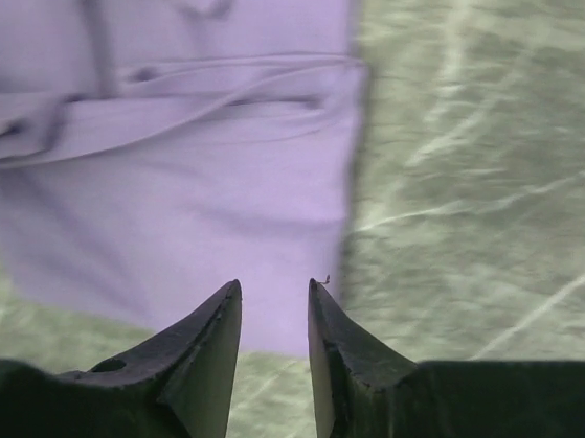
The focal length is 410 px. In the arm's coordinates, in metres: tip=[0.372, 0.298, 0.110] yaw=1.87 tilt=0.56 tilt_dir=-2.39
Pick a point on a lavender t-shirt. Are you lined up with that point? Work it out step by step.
Lavender t-shirt: pixel (186, 202)
Spot straight below the gripper: (320, 221)
Offset right in the image ≈ -0.080 m
Offset up in the image ≈ 0.004 m
Image right, in the arm's axes = (cos(yaw), sin(yaw)) = (cos(1.87), sin(1.87)) = (-0.295, 0.956)
Image up, in the arm's axes = (-sin(yaw), cos(yaw)) = (-0.956, -0.295)
Move = offset right × image right + offset up × image up = -0.080 × (-0.295, 0.956) + 0.004 × (-0.956, -0.295) = (0.020, -0.078) m
Goal = tip + move = (0.372, 0.298) + (0.020, -0.078) = (0.392, 0.220) m
Length of the move = √(0.020² + (-0.078)²) = 0.081 m
Lined up (within 0.02 m)? 0.081 ≥ 0.02, so no
